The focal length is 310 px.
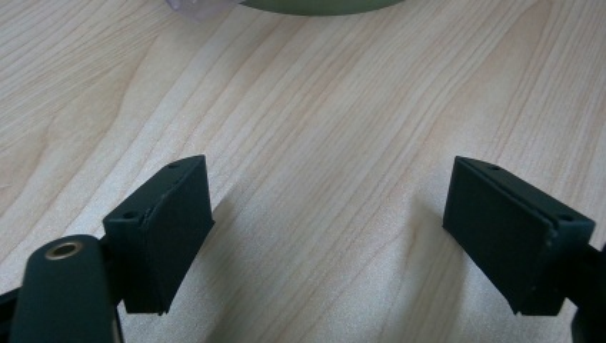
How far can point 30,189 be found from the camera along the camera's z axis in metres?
0.11

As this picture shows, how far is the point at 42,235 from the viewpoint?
10.1cm

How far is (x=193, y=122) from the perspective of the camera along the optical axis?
120mm

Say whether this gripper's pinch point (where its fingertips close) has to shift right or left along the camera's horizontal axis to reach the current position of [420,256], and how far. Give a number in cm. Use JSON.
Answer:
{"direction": "right", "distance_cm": 2.7}

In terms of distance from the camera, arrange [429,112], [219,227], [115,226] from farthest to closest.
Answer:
[429,112]
[219,227]
[115,226]

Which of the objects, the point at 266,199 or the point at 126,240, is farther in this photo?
the point at 266,199

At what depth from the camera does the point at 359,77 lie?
13.0cm

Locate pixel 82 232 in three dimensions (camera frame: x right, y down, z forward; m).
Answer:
(-0.072, 0.020, 0.101)

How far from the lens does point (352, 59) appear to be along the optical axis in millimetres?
135

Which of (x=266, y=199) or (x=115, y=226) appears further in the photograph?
(x=266, y=199)

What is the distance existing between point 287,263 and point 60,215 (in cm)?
7.8

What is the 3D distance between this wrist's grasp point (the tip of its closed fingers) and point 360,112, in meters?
0.03

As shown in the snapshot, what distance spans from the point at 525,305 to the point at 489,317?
1.37 inches

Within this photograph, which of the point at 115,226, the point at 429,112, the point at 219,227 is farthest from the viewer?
the point at 429,112

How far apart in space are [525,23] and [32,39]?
0.753 ft

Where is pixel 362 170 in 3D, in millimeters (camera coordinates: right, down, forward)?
(21, 0, 111)

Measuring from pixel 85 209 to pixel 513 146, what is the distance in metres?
0.15

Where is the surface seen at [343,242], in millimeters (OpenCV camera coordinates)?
(13, 23, 100)

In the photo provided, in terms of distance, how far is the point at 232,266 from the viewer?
9.6cm

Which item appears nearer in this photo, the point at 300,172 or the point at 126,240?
the point at 126,240

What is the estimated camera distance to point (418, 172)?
0.364ft

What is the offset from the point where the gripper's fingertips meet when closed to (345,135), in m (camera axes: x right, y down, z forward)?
(0.006, -0.016, 0.006)

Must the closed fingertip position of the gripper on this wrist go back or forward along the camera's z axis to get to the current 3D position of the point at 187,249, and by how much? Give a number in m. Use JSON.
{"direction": "back", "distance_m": 0.030}

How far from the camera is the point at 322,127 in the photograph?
11.9 cm

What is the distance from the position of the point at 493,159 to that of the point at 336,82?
0.07m

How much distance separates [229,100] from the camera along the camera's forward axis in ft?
0.41

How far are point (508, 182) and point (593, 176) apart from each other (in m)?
0.07
